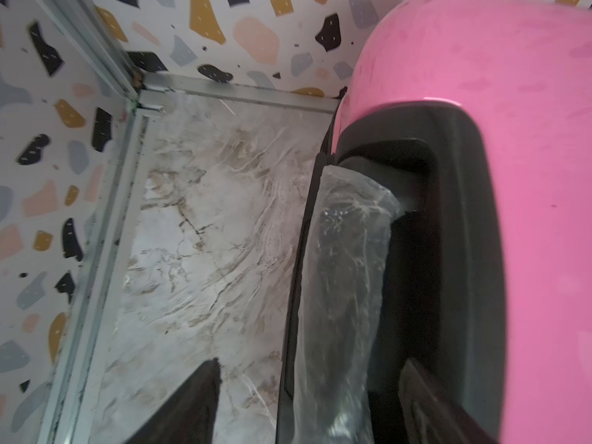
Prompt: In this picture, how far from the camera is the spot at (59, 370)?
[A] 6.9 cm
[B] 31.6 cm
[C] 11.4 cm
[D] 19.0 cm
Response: [B] 31.6 cm

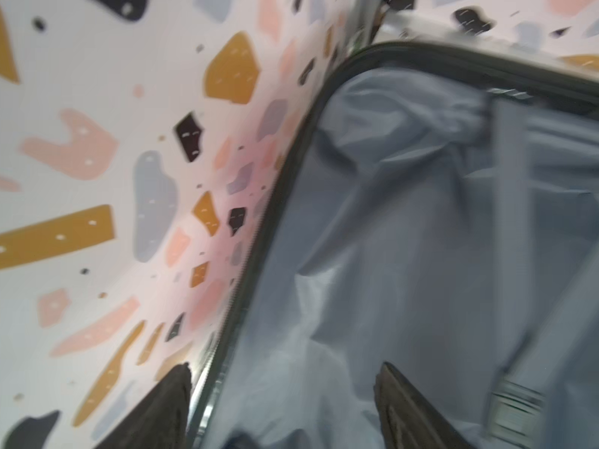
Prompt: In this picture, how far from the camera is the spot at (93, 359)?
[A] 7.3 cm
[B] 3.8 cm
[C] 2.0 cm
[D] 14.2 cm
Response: [D] 14.2 cm

